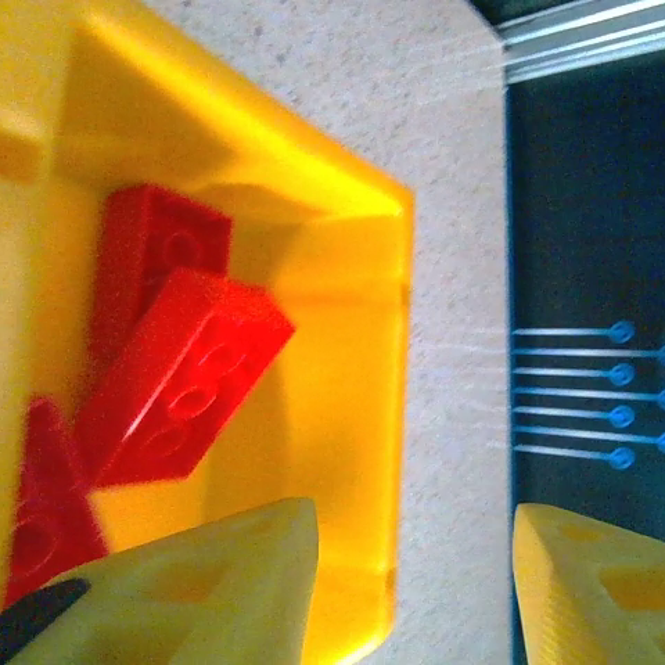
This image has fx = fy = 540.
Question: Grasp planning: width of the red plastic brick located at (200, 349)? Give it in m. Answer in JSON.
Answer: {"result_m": 0.03}

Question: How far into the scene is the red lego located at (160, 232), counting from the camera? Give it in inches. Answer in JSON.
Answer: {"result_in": 6}

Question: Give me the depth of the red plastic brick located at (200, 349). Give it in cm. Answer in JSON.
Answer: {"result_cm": 14}

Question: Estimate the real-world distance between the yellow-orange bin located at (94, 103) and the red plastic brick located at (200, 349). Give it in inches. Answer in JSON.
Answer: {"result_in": 2}

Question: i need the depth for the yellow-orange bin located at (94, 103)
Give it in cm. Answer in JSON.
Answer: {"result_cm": 10}

